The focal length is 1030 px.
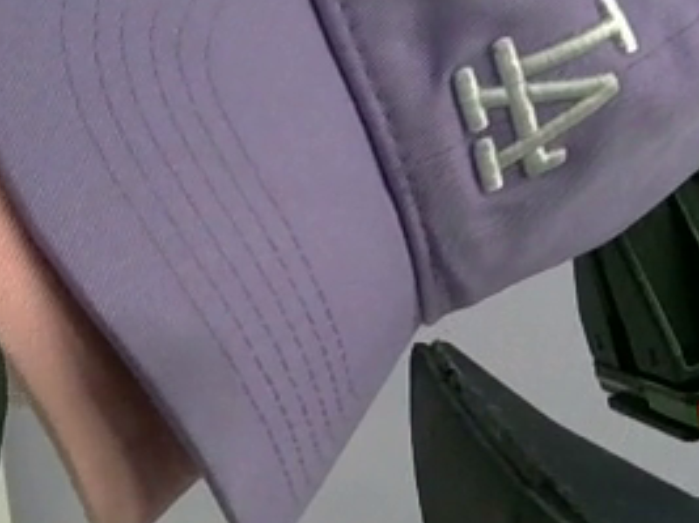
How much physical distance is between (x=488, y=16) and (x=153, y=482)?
107mm

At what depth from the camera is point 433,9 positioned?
19.9cm

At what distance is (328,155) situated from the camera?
0.191 metres

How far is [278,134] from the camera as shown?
0.184m

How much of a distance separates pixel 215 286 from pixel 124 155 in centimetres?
2.7

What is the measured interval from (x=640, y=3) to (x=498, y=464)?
0.461 feet

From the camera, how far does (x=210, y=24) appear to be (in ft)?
0.590

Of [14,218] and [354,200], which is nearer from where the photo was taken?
[14,218]

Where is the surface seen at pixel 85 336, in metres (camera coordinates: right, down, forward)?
(-0.042, 0.012, 0.162)

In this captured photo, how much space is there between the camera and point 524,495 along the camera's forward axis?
0.301 feet

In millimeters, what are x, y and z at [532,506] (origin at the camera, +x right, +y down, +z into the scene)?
(15, 21, 89)

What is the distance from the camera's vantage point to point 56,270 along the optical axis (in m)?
0.158

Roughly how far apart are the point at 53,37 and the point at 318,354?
0.237 feet

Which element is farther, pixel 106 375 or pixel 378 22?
pixel 378 22

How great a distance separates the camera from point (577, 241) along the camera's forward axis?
0.230m

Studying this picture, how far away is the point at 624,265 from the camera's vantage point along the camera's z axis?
29.7 centimetres

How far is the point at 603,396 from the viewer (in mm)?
788

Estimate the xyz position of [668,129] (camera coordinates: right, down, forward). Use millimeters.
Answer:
(66, -28, 222)

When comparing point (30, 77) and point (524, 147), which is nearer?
point (30, 77)

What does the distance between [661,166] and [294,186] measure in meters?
0.088

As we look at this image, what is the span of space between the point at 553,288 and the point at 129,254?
686 millimetres
